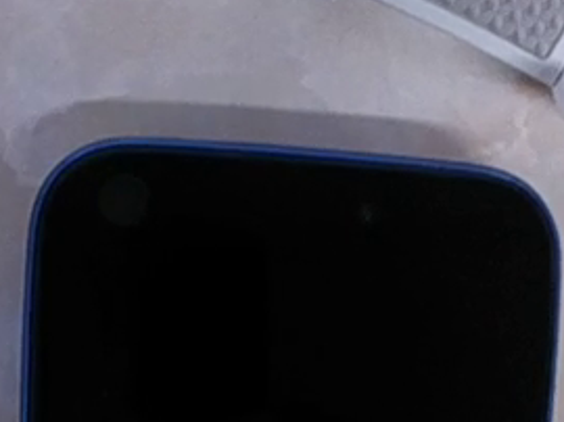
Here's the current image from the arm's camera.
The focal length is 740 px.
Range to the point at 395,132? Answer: 10.8 cm from the camera.
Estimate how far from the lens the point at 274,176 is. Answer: It's about 9.4 cm away.
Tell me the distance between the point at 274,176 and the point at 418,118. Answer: About 2.8 cm apart.
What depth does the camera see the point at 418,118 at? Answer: Depth: 10.9 cm.
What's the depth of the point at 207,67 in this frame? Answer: The camera is 10.6 cm from the point at 207,67.
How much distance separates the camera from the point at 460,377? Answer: Approximately 9.4 cm.
